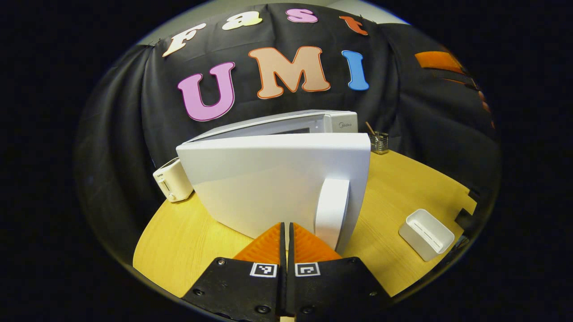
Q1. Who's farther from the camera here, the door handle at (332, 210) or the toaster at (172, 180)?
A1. the toaster

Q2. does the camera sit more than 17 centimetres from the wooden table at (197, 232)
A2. yes

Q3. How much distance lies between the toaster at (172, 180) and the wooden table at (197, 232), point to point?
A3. 25.5 centimetres

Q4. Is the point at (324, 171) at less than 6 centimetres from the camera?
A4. no

